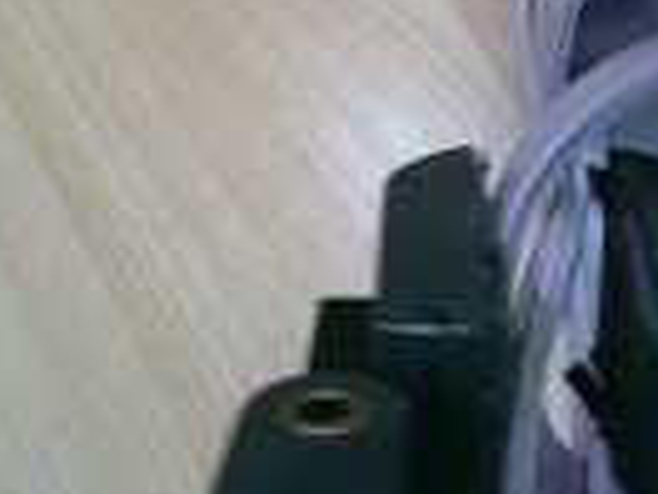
Which is the more faraway one, point (575, 172) or point (211, 202)? Reply in plain English. -> Point (211, 202), by depth.
Need depth of point (401, 112) from the camera. Reply in plain English. -> Roughly 174 millimeters.
I want to know how far point (286, 251) is from the camera. Reply in plain English. -> Around 166 millimeters.
How far does the camera sit from point (231, 361)? Reply in plain English. -> 159 millimeters.
Relative to the camera, is point (426, 212) nearer than point (166, 291)? Yes or no? -> Yes.
How far is point (166, 291) from point (211, 202)? Reply in plain English. -> I'd say 16 millimeters.
